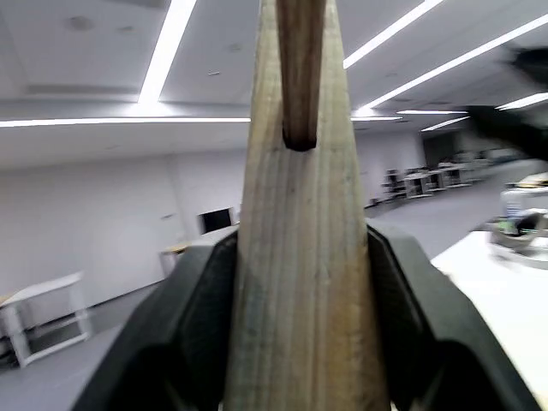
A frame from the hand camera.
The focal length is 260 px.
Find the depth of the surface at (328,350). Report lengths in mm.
About 65 mm.
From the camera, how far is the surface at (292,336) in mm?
About 66 mm.
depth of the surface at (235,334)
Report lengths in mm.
About 68 mm.
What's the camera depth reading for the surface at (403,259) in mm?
About 64 mm.
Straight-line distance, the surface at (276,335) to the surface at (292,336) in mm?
About 4 mm.
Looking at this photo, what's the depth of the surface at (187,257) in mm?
About 69 mm.
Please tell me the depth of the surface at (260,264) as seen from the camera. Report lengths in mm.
About 73 mm.
